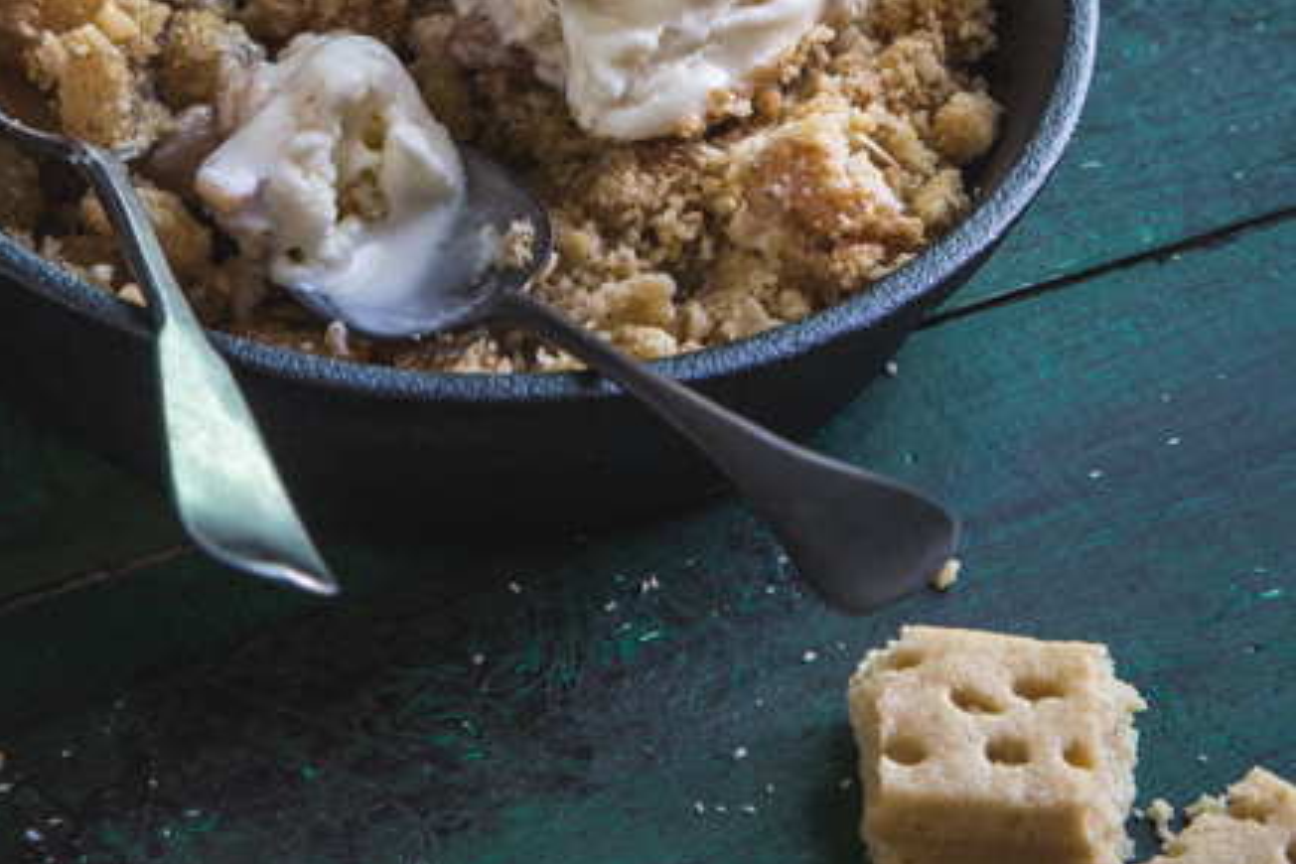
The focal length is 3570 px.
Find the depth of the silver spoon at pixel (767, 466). 39.2 centimetres.
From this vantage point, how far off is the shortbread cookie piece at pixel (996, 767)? 41.4 centimetres.
